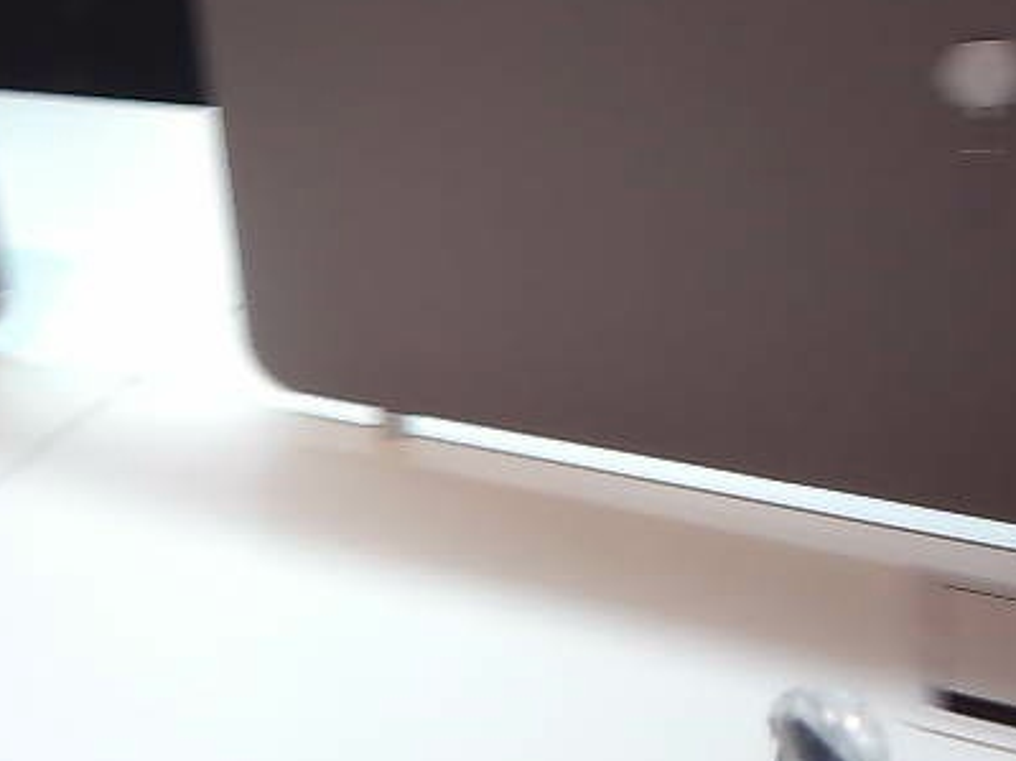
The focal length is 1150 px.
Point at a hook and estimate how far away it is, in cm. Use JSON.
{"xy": [986, 72], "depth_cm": 52.1}
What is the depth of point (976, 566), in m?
0.598
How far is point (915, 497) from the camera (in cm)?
60.8
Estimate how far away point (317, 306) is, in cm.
71.6
